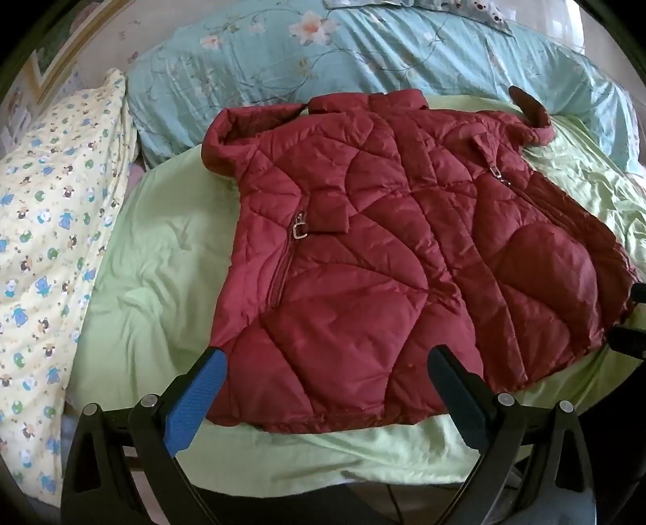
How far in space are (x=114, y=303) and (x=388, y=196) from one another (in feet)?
1.750

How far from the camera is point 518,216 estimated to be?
0.290 m

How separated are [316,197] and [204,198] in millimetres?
269

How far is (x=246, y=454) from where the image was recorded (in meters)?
0.217

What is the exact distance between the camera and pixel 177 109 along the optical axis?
0.500 meters

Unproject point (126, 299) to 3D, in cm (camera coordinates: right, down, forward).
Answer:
(-36.3, 5.0, 34.9)

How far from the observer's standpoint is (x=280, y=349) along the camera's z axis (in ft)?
0.796

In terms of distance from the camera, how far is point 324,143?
0.400 meters

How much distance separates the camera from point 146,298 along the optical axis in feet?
1.124

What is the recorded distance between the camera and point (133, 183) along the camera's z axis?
55.7cm

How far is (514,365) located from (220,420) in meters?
0.319

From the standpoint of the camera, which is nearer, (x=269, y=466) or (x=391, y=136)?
(x=269, y=466)

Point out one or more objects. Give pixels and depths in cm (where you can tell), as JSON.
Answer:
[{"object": "yellow patterned pillow", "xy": [52, 226]}, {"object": "pale blue floral duvet", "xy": [363, 52]}, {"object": "dark red quilted puffer jacket", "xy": [383, 250], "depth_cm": 30.1}, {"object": "light green sheet", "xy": [161, 259], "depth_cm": 40.5}]

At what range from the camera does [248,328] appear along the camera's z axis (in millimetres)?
274

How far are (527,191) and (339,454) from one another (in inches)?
19.60

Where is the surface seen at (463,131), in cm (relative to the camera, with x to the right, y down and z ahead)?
(25.6, -25.9, 35.4)

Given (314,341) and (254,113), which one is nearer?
(314,341)

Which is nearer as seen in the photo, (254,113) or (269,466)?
(269,466)
